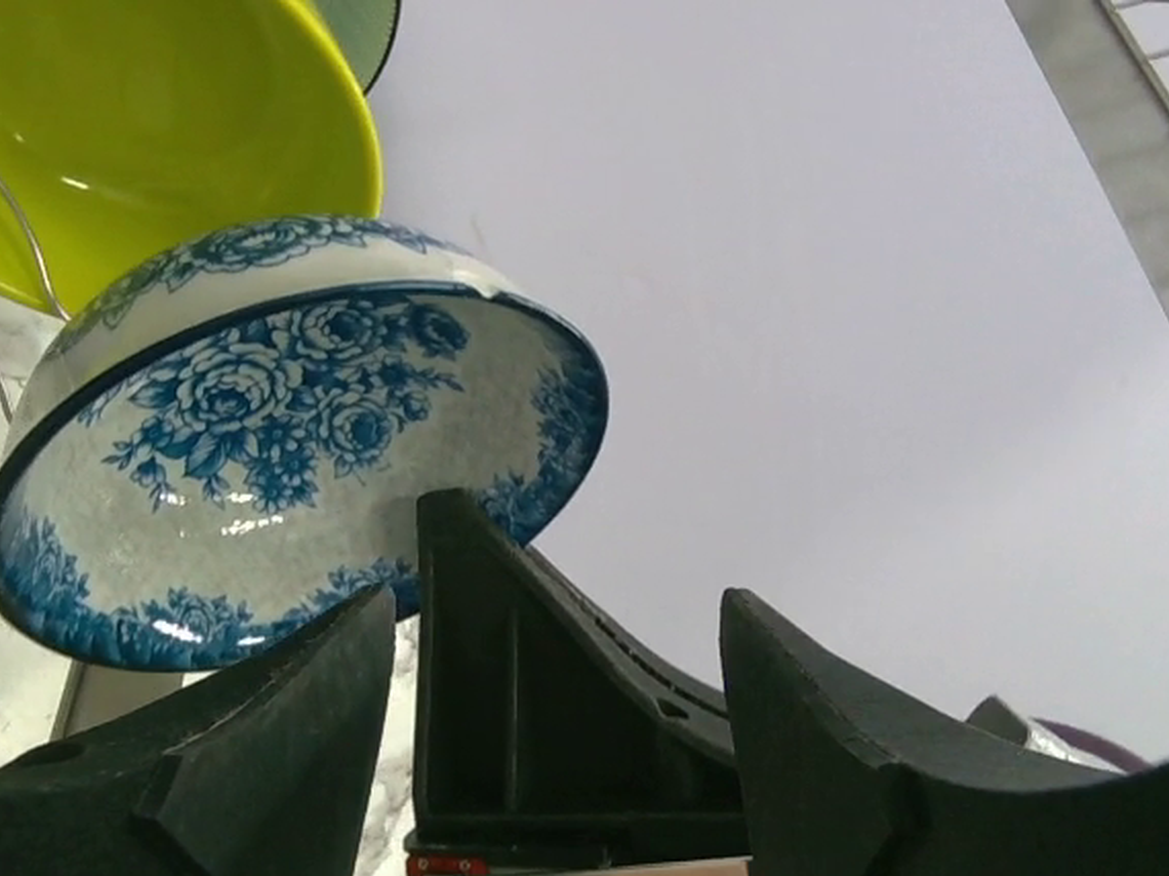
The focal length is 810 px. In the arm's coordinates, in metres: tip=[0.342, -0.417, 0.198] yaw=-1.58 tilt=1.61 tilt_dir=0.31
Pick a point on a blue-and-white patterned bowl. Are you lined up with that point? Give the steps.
Blue-and-white patterned bowl: at (226, 442)
Spot straight below the gripper: (75, 656)
Error right in the image ≈ -0.019 m (measured parallel to the ground, though from here the point appears right of the landing spot)
Error up in the image ≈ 0.050 m
Image right, in the arm's axes = (cos(yaw), sin(yaw)) = (cos(-1.58), sin(-1.58)) = (-0.009, -1.000)
Image up, in the arm's axes = (-sin(yaw), cos(yaw)) = (1.000, -0.009)
Move = error right * image right + error up * image up = -0.019 * (-0.009, -1.000) + 0.050 * (1.000, -0.009) = (0.050, 0.019) m
Target = tip + move = (0.342, -0.417) + (0.050, 0.019) = (0.392, -0.398) m
Distance to move = sqrt(0.050^2 + 0.019^2) = 0.053 m
Lined up (within 0.02 m)? 0.053 >= 0.02, so no
